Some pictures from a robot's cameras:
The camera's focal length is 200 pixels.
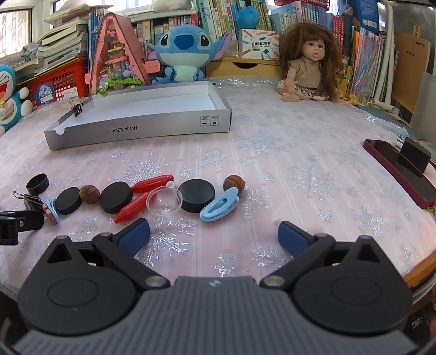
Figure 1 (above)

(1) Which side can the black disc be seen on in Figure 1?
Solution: left
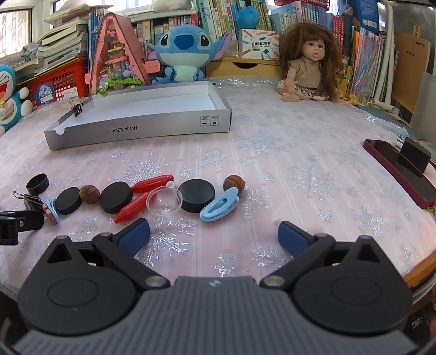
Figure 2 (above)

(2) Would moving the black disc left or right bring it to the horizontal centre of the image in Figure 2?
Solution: right
